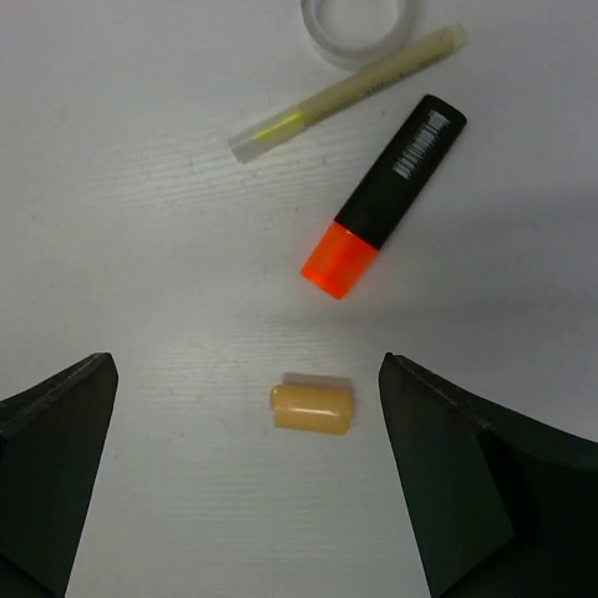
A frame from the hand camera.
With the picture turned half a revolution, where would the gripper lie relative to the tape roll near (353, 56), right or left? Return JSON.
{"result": "right"}
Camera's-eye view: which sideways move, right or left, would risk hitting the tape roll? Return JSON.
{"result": "right"}
